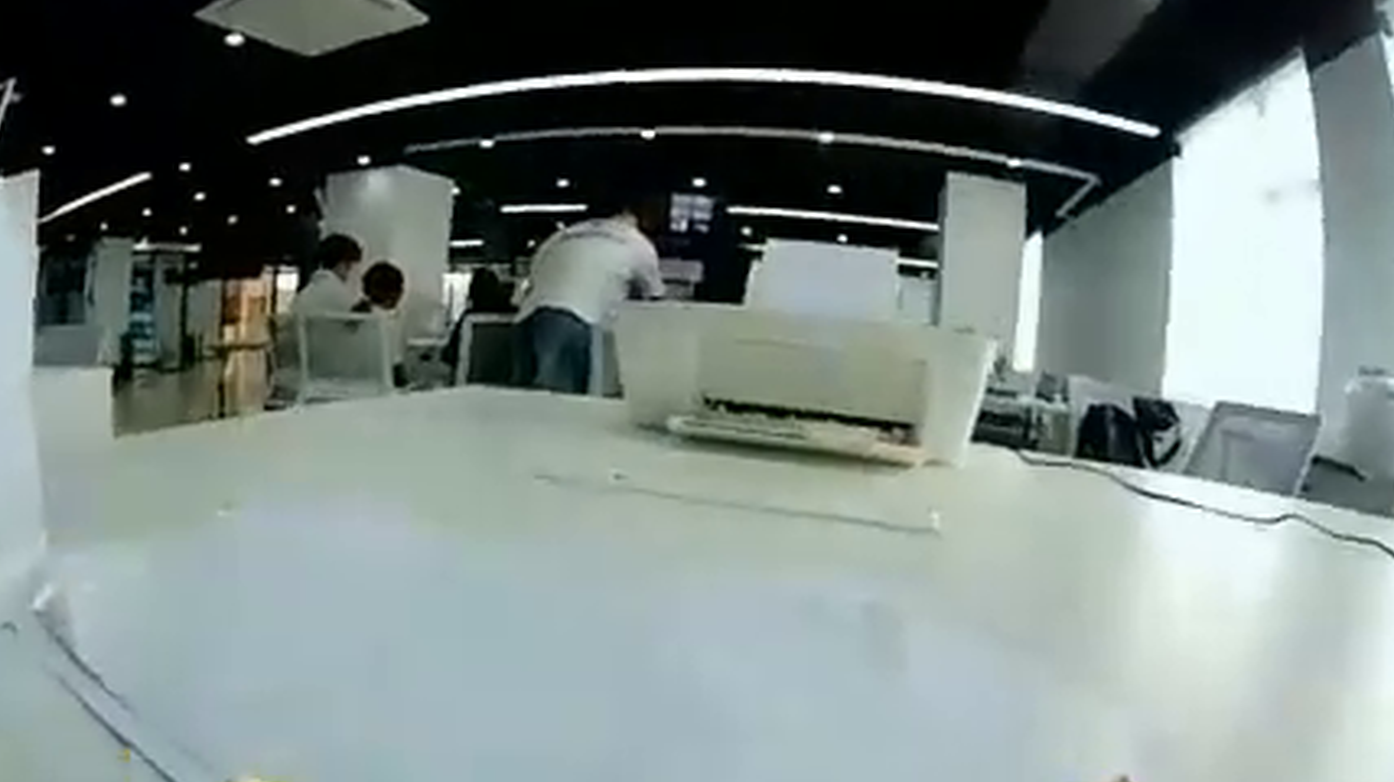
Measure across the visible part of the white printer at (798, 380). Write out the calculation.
Actual size ≈ 40.6 cm
Edges: (619, 357), (977, 403)
Size in pixels = √((977 - 619)² + (403 - 357)²) = 361 px
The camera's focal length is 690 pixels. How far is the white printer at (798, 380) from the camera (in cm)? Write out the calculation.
Distance = focal length × actual size / size in pixels = 690 × 40.6 / 361 = 77.6 cm
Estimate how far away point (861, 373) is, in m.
0.736
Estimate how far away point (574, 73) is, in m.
3.904
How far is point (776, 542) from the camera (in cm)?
39.3
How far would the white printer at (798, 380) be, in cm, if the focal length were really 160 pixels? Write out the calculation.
Distance = focal length × actual size / size in pixels = 160 × 40.6 / 361 = 18.0 cm
